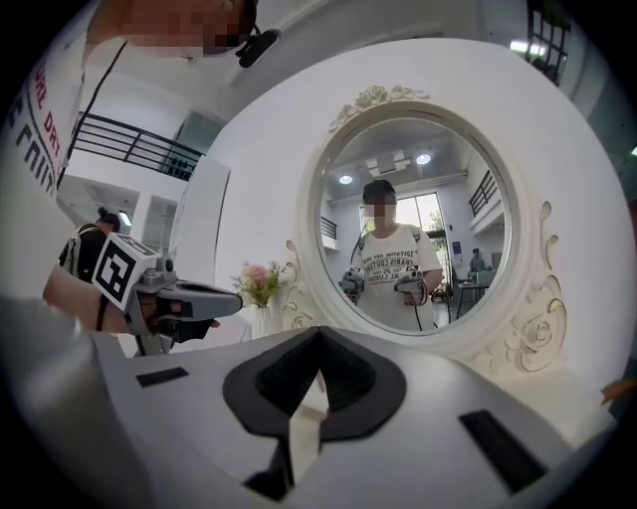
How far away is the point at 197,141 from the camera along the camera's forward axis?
2.642 m

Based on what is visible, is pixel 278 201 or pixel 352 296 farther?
pixel 278 201

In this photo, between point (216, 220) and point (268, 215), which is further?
point (216, 220)

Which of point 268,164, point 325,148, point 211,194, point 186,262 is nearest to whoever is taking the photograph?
point 325,148

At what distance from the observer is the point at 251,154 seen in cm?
78.5

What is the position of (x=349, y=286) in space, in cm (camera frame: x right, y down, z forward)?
(6.7, 7.7, 33.2)

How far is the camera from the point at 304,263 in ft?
1.257

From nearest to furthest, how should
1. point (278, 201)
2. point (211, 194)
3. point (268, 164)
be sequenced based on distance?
point (278, 201) < point (268, 164) < point (211, 194)

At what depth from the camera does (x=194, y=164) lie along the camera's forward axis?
2556 mm

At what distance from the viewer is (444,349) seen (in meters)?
0.191

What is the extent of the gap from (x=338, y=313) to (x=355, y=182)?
33.0 cm

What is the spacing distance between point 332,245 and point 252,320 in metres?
0.455

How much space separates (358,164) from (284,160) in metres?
0.321

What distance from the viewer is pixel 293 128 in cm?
54.8

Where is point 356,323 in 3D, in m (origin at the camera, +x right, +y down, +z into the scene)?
(0.075, 0.146, 0.289)

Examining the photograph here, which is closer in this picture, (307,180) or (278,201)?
(307,180)

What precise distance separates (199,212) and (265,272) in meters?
0.853

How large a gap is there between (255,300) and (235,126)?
84.93 inches

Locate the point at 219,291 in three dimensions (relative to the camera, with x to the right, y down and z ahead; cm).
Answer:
(-13.6, 5.3, 17.8)

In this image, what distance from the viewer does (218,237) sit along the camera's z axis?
0.905 metres

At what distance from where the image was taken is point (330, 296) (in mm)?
333

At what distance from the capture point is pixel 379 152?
343 millimetres

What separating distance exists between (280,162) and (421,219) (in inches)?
21.82
